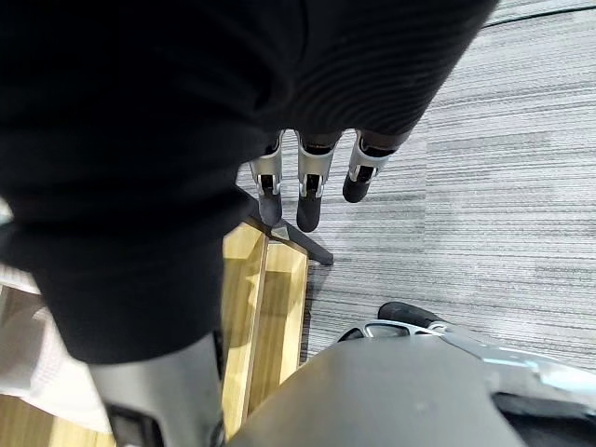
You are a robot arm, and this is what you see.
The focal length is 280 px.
Prompt: please estimate depth for the point at [566, 20]
Options: 19 inches | 10 inches
Response: 19 inches

Prompt: Which sits in front relative to the camera, the point at [321, 317] or the point at [183, 338]?
Options: the point at [321, 317] | the point at [183, 338]
Response: the point at [183, 338]

Prompt: Say the depth of the point at [413, 389].
Options: 3 inches | 17 inches | 6 inches | 10 inches
Response: 3 inches

Prompt: If I'm looking through this camera, how far away is the point at [526, 189]?
Options: 19 inches | 28 inches
Response: 19 inches

Prompt: I need to know which is nearer the camera, the point at [264, 413] or the point at [533, 272].
Options: the point at [264, 413] | the point at [533, 272]
Response: the point at [264, 413]

